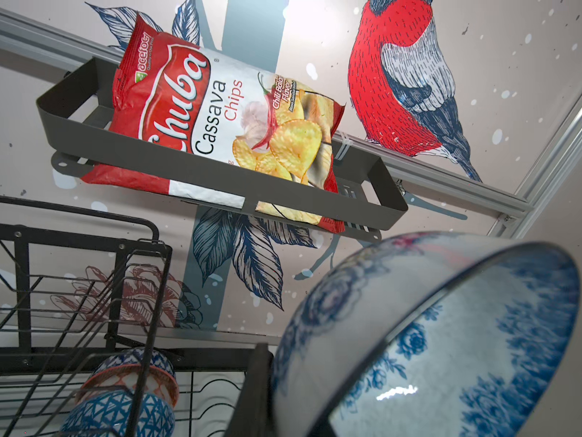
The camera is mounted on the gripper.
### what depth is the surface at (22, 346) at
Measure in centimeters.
29.7 cm

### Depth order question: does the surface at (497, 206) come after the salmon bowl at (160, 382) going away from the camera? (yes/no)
Yes

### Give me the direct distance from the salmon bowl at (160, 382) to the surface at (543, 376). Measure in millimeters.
349 mm

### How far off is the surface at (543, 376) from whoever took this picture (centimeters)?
11.4 cm

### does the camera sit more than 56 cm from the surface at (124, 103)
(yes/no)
No

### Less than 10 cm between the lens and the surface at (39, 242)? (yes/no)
No

